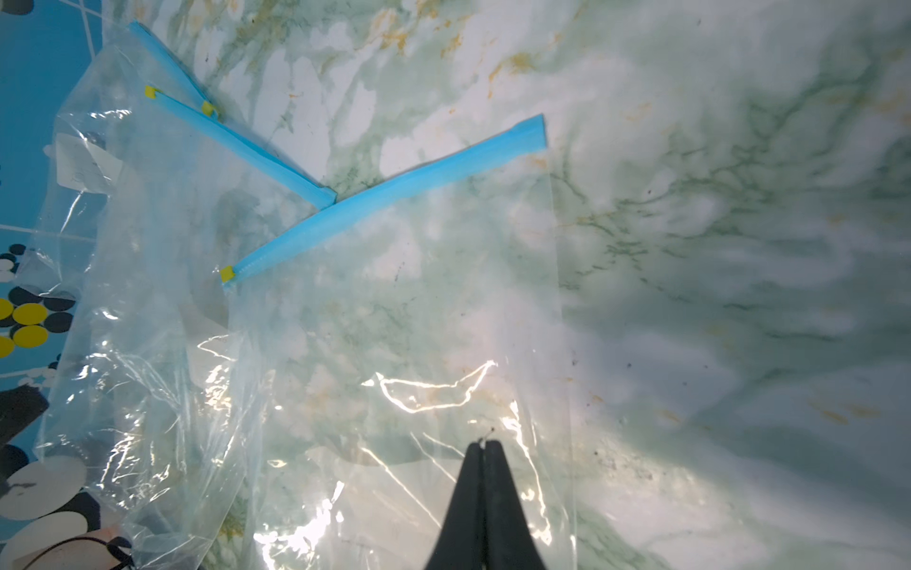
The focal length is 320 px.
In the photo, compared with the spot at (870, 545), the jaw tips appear higher.
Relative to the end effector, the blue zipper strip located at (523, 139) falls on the right.
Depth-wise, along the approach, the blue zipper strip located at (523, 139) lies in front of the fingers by 8.7 cm.
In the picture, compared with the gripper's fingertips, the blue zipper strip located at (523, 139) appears higher.
